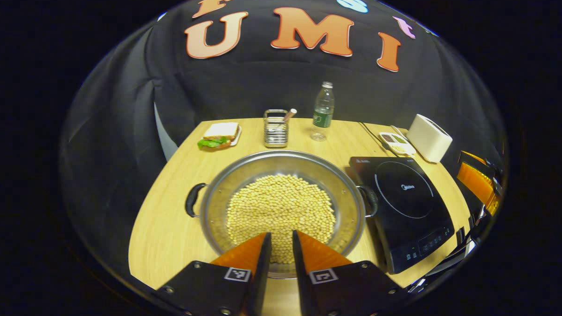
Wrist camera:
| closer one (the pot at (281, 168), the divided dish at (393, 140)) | the pot |
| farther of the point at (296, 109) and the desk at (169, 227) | the point at (296, 109) |
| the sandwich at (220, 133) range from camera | 0.443 metres |
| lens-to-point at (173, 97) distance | 0.515 metres |
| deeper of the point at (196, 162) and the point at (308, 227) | the point at (196, 162) |
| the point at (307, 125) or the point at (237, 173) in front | the point at (237, 173) |
